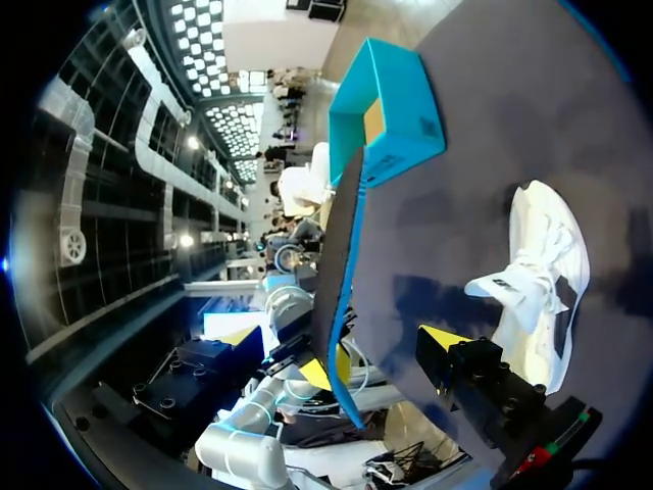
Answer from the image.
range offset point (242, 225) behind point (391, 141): 6.8 m
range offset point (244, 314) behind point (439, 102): 1.4 m
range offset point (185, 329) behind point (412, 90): 4.8 m
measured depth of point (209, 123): 5.6 m
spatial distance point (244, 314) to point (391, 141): 1.9 m
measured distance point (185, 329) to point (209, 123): 7.1 m
